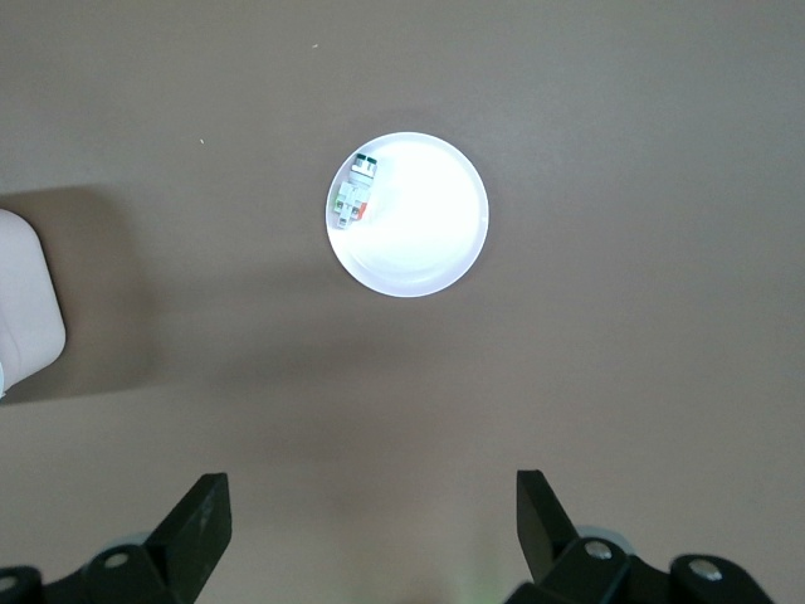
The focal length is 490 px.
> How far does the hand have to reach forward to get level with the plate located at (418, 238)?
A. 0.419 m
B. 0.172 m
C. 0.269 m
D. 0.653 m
A
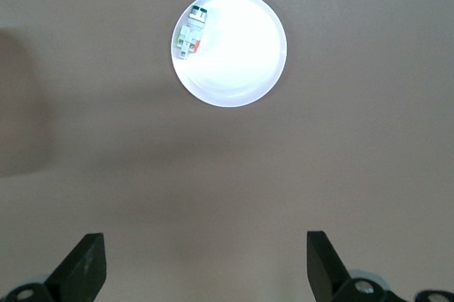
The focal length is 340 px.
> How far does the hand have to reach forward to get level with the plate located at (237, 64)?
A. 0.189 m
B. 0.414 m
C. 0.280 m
B
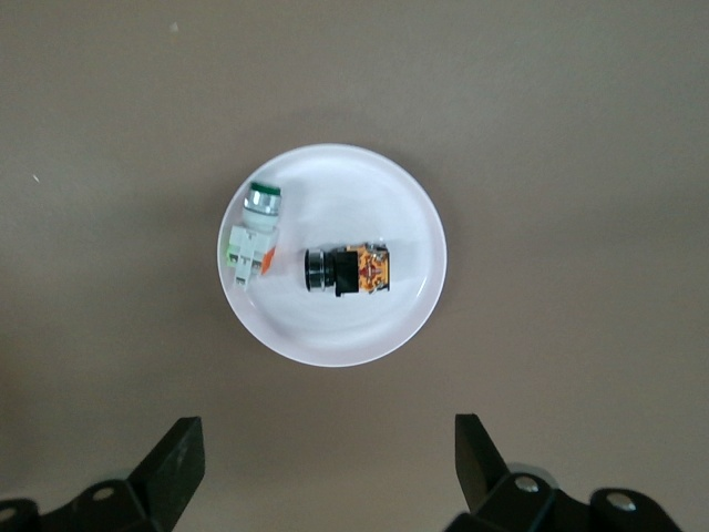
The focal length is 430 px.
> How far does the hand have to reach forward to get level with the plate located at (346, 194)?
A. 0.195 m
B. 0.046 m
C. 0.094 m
A
